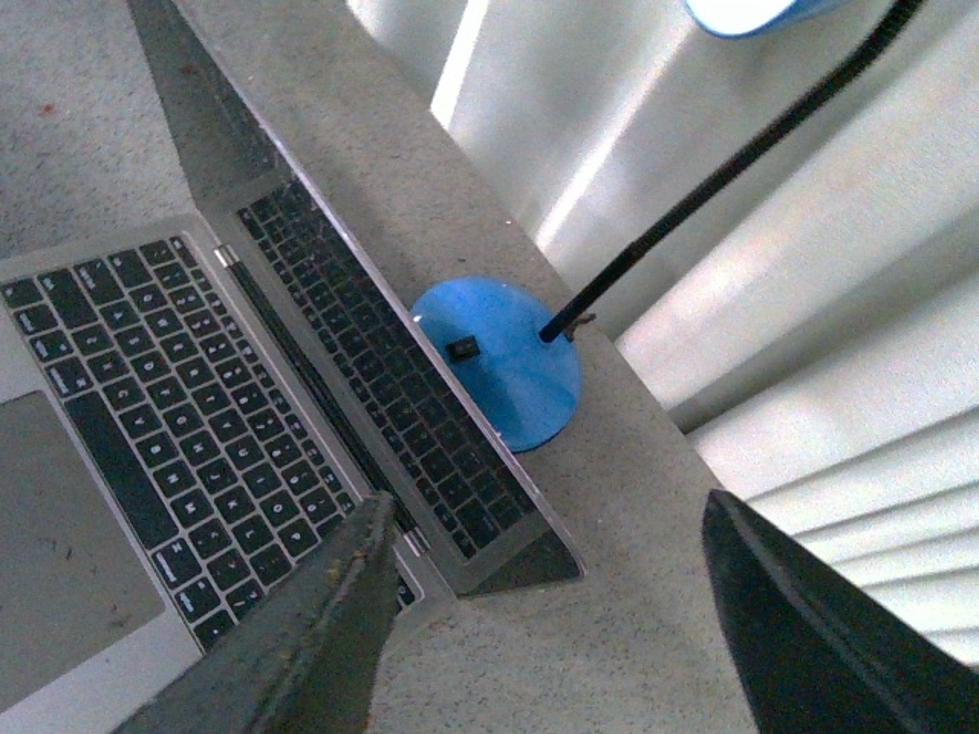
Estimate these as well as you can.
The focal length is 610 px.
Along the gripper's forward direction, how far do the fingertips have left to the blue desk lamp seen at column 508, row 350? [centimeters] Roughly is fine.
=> Approx. 31 centimeters
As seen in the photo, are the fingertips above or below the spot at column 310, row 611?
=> Above
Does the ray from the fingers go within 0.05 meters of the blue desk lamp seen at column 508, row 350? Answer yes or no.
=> No
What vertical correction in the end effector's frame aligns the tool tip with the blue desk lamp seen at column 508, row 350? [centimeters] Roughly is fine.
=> Down 13 centimeters
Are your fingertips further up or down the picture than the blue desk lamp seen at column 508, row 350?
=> Down
